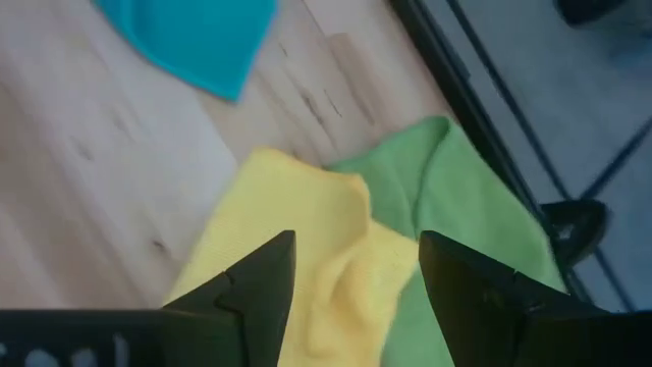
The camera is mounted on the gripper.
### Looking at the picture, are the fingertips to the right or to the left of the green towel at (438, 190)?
left

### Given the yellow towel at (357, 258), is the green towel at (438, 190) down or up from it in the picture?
up

